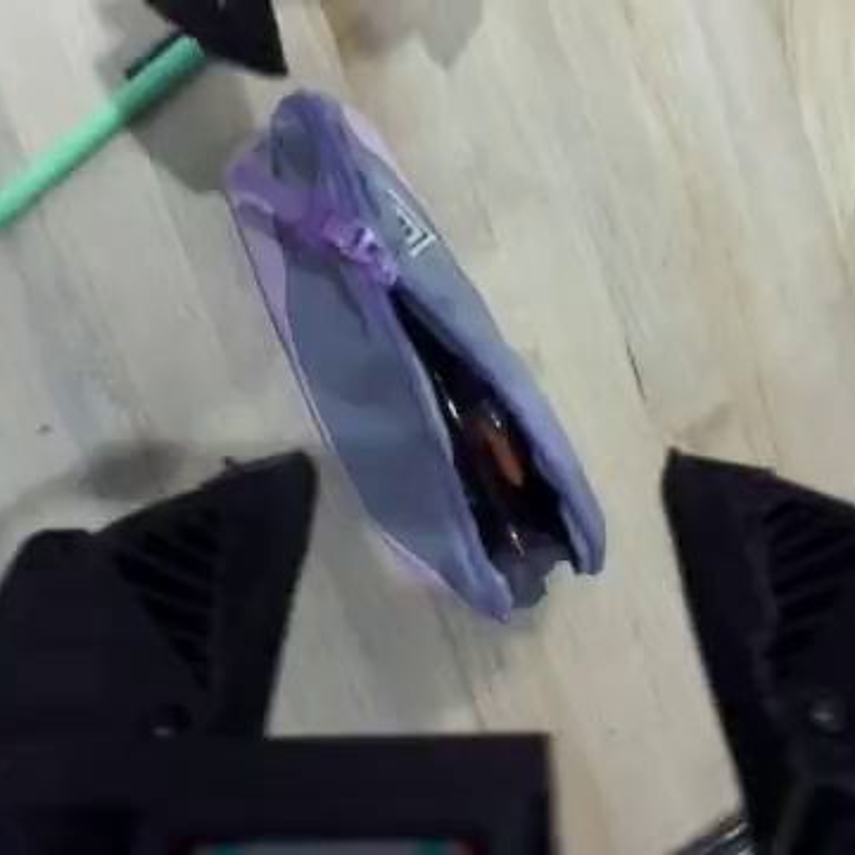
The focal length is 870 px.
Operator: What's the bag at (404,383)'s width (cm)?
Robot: Around 8 cm, I'd say.
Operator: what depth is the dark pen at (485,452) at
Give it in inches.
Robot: It's about 15 in away.
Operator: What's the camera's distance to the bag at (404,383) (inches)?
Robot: That's 12 in.
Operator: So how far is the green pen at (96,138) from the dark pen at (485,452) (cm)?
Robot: Somewhere around 21 cm.
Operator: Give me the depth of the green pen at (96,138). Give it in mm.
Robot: It's about 354 mm away.
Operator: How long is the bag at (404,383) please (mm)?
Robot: I'd guess 224 mm.
